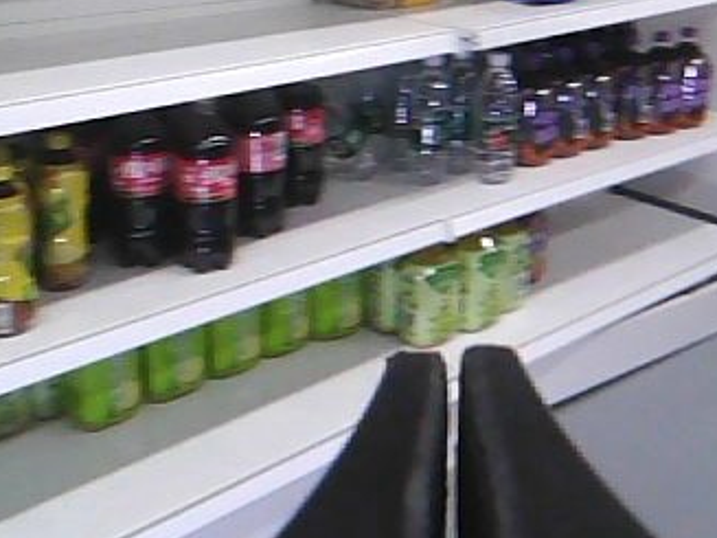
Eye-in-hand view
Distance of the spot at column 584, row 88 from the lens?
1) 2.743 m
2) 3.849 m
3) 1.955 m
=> 3)
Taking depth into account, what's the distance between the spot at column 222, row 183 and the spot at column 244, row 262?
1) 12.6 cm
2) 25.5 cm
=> 1)
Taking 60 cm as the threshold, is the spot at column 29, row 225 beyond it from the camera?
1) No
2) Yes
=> 2)
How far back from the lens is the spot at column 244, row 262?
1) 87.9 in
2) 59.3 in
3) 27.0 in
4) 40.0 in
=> 2)
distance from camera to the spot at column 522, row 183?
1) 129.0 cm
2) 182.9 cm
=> 2)
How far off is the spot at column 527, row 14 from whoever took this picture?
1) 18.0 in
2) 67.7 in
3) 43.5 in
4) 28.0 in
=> 2)
